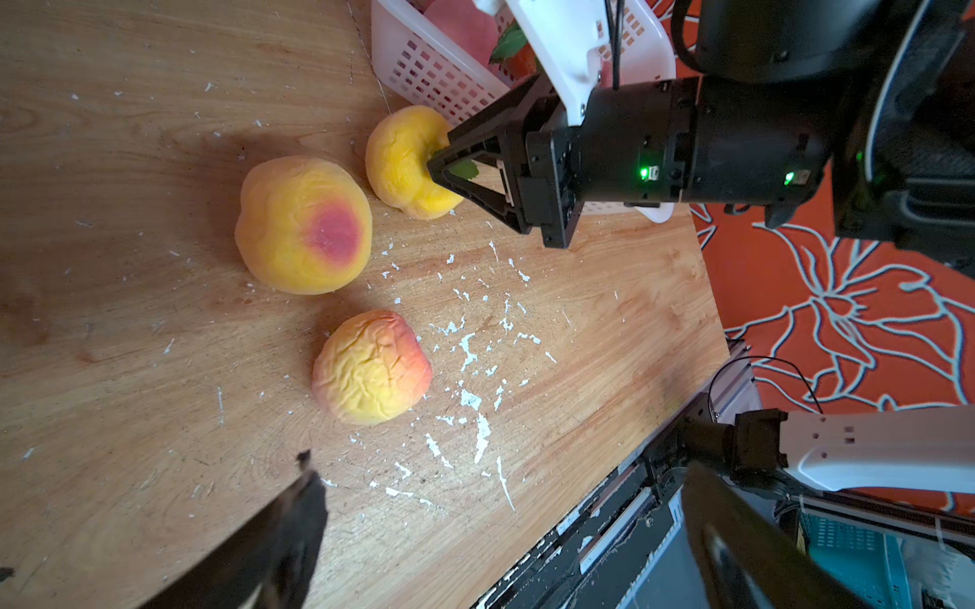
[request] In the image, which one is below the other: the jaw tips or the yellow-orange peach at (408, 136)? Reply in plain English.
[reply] The jaw tips appear below the yellow-orange peach at (408, 136) in the image.
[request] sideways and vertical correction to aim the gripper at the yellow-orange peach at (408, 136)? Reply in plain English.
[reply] 60 millimeters to the left and 73 millimeters up to line up with the yellow-orange peach at (408, 136).
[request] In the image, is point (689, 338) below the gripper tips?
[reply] No.
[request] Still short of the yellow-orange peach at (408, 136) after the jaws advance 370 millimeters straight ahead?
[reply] No
